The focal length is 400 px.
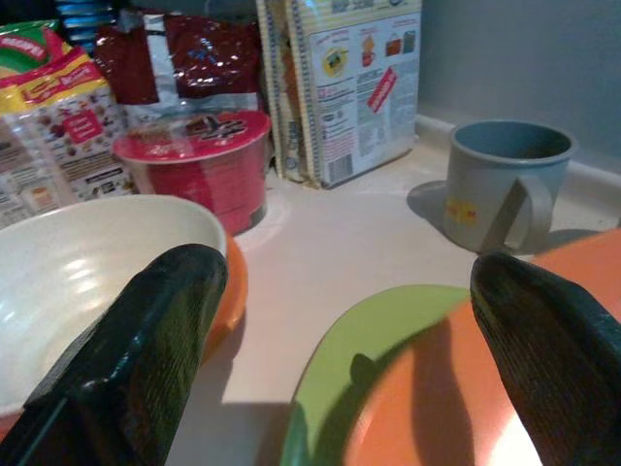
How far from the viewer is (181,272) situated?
0.080 m

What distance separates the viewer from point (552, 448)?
70 millimetres

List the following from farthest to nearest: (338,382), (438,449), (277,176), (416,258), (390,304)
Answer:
(277,176) → (416,258) → (390,304) → (338,382) → (438,449)

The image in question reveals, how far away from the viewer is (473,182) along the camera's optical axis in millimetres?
272

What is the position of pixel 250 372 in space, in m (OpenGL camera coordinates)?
(-0.035, -0.079, -0.224)

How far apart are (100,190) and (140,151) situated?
0.286 feet

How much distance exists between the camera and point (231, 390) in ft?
0.704

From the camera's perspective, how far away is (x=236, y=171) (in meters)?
0.318

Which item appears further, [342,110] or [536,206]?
[342,110]

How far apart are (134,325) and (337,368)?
16.3 centimetres

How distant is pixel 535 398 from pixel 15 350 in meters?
0.245

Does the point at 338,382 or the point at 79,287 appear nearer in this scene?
the point at 338,382

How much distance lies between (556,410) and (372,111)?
1.149ft

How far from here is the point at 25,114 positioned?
31.4cm

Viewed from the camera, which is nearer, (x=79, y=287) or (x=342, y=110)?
(x=79, y=287)

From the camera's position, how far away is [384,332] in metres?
0.227

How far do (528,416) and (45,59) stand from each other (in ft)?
1.412

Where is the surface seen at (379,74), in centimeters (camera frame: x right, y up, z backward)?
(6.3, 14.9, -37.1)

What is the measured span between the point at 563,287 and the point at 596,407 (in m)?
0.021

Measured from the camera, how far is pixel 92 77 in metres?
0.340

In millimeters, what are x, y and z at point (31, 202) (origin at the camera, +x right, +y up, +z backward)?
(-242, 26, -338)

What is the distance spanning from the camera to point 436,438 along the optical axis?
0.112m

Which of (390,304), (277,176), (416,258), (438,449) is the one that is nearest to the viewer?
(438,449)
